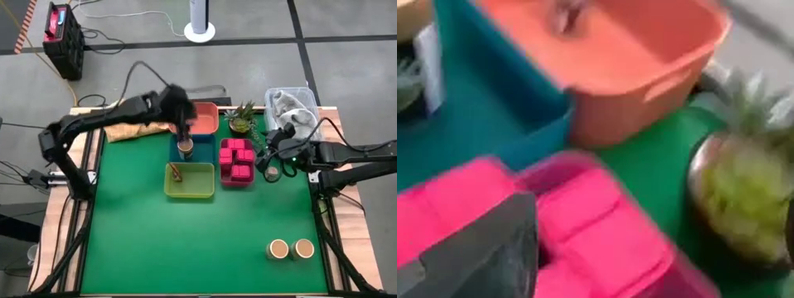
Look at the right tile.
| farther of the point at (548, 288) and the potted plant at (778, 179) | The potted plant at (778, 179). |
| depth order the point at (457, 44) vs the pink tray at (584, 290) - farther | The point at (457, 44). |
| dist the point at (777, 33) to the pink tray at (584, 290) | 2184 millimeters. |
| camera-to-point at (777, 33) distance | 2177 millimeters. |
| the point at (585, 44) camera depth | 463 millimeters. |
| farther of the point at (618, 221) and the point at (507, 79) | The point at (507, 79). |
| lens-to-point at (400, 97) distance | 353 millimeters. |
